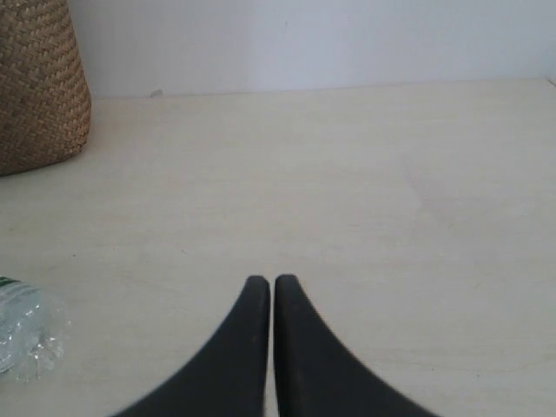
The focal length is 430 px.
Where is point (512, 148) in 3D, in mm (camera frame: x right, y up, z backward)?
(267, 51, -489)

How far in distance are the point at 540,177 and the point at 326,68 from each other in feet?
1.06

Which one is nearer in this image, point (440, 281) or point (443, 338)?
point (443, 338)

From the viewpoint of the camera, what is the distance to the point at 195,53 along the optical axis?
0.63 meters

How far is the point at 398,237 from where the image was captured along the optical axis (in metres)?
0.38

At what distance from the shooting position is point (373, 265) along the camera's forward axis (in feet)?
1.17

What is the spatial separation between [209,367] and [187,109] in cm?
59.3

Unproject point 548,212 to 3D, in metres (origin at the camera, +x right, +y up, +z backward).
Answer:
(0.249, -0.018, -0.395)

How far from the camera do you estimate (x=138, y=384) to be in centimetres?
28.7

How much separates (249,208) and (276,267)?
86 millimetres

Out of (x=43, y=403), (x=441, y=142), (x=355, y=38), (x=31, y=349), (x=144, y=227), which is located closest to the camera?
(x=43, y=403)

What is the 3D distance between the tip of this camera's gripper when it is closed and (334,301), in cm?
22.1

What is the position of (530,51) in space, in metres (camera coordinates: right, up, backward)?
(0.358, 0.199, -0.609)

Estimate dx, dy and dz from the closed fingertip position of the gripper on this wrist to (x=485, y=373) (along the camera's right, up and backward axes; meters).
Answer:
(0.133, -0.083, -0.154)

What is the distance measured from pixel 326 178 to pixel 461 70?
31.7 centimetres

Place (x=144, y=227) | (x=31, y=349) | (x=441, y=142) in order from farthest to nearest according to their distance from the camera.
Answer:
(x=441, y=142), (x=144, y=227), (x=31, y=349)

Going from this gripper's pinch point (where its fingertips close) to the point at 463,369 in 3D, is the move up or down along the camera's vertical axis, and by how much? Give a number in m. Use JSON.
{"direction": "down", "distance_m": 0.082}

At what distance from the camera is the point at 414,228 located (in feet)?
1.28

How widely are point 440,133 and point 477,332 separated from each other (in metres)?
0.29

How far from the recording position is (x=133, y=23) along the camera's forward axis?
60.4 cm

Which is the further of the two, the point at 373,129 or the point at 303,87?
the point at 303,87

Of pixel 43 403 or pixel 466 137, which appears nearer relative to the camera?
pixel 43 403

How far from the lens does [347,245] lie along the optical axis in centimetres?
37.8

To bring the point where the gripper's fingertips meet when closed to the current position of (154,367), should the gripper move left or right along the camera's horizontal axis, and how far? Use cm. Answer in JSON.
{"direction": "left", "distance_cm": 8.3}

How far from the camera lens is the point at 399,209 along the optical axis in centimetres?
41.2

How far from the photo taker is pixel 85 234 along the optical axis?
1.366 ft

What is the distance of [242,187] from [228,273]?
4.91 inches
